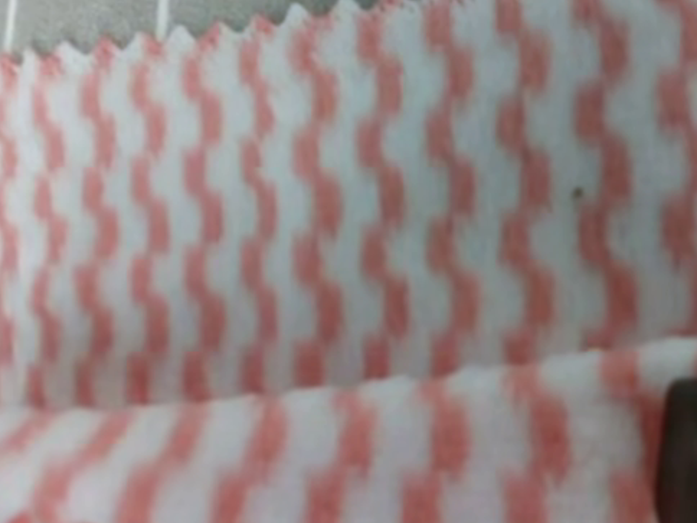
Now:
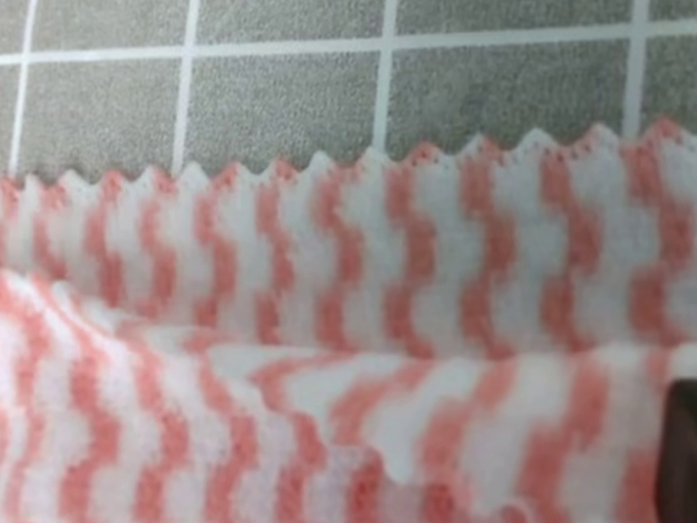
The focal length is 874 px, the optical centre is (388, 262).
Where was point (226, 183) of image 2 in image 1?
[211, 42]
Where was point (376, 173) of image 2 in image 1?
[348, 21]
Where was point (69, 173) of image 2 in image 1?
[65, 44]
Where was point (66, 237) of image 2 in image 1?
[63, 103]
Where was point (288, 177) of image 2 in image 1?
[267, 31]
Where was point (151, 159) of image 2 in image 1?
[137, 26]
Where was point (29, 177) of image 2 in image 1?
[27, 52]
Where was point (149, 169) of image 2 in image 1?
[138, 35]
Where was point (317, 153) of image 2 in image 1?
[293, 5]
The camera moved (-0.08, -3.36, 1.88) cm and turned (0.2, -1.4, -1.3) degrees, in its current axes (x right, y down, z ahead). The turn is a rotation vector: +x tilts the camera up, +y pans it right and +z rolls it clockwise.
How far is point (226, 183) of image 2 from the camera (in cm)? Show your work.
In image 1: (211, 42)
Lens distortion: small
Without the rotation = (211, 42) rotated by (-0.2, 1.4, 1.3) degrees = (238, 43)
Shift in y = 43 − 183 = -140 px
Pixels from centre = 43 − 262 = -219 px
Depth = (focal length × move down − pixels from centre × move ahead) / shift = (874 × (-3.36) − (-219) × 1.88) / (-140) = (-2936.64 − (-411.72)) / (-140) = -2524.92 / (-140) = 18.0 cm
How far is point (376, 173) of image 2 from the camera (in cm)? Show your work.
In image 1: (348, 21)
Lens distortion: small
Without the rotation = (348, 21) rotated by (-0.2, 1.4, 1.3) degrees = (375, 24)
Shift in y = 24 − 173 = -149 px
Pixels from centre = 24 − 262 = -238 px
Depth = (focal length × move down − pixels from centre × move ahead) / shift = (874 × (-3.36) − (-238) × 1.88) / (-149) = (-2936.64 − (-447.44)) / (-149) = -2489.2 / (-149) = 16.7 cm
